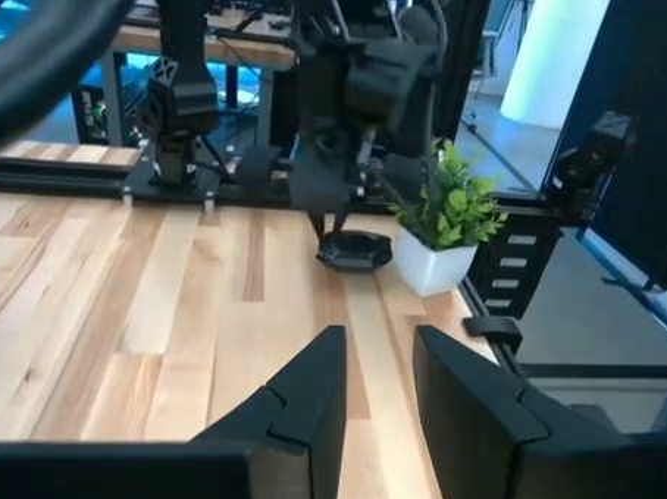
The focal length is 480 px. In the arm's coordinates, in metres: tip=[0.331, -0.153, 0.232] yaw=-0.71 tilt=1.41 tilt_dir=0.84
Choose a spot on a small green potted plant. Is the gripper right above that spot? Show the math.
Small green potted plant: pixel (448, 219)
Going straight down, the gripper lands: below the picture
Error right in the picture ≈ 0.111 m
Error up in the picture ≈ 0.353 m
Picture right, in the arm's axes = (cos(yaw), sin(yaw)) = (cos(-0.71), sin(-0.71)) = (0.758, -0.652)
Picture up, in the arm's axes = (-sin(yaw), cos(yaw)) = (0.652, 0.758)
Move = error right × picture right + error up × picture up = 0.111 × (0.758, -0.652) + 0.353 × (0.652, 0.758) = (0.314, 0.195) m
Goal = tip + move = (0.331, -0.153) + (0.314, 0.195) = (0.645, 0.042) m
Distance to move = √(0.314² + 0.195²) = 0.370 m
Lined up (within 0.02 m)? 0.370 ≥ 0.02, so no
